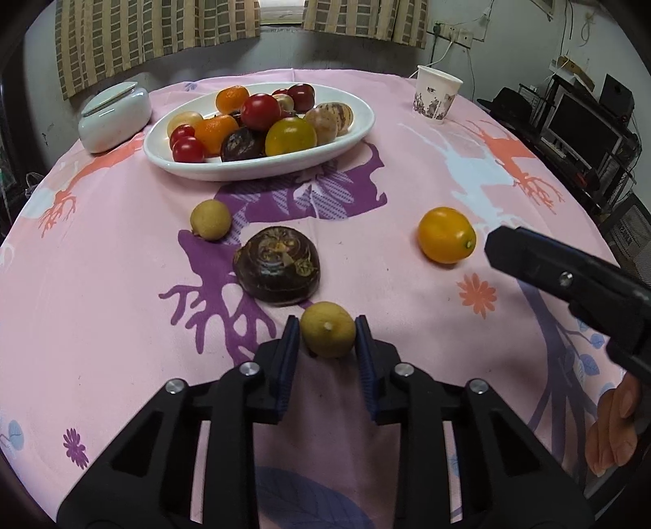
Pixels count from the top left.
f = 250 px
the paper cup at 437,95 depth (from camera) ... 10.9 in
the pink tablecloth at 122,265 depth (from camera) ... 5.4 in
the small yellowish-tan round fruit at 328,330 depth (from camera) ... 4.1 in
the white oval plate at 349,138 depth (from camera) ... 7.3 in
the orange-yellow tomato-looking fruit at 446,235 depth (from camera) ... 5.6 in
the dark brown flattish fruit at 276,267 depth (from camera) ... 4.7 in
